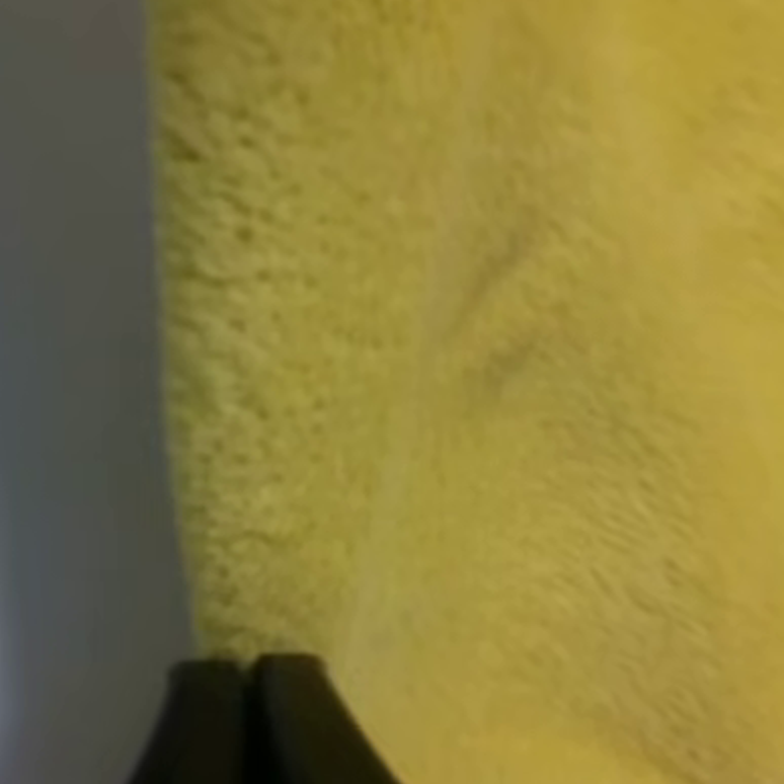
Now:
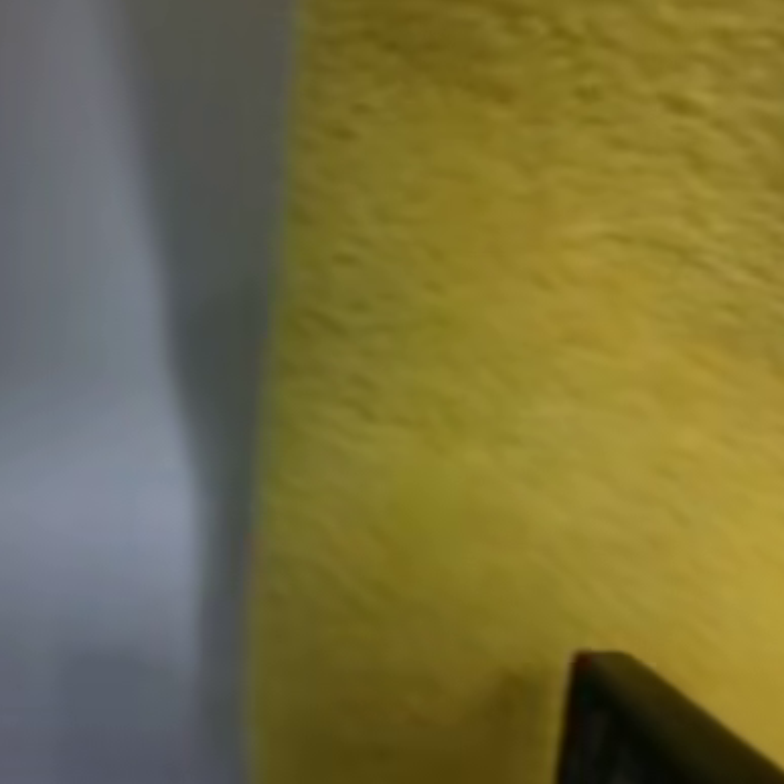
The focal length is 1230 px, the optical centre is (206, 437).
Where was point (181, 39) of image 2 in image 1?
out of view
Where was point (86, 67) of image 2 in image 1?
out of view
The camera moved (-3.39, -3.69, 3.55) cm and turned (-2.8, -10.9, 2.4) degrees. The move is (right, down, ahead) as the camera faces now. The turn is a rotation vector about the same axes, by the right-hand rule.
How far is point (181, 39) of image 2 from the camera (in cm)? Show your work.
In image 1: out of view, so can't triangulate
Depth ≈ 12.5 cm
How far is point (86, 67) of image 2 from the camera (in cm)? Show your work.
In image 1: out of view, so can't triangulate
Depth ≈ 12.6 cm
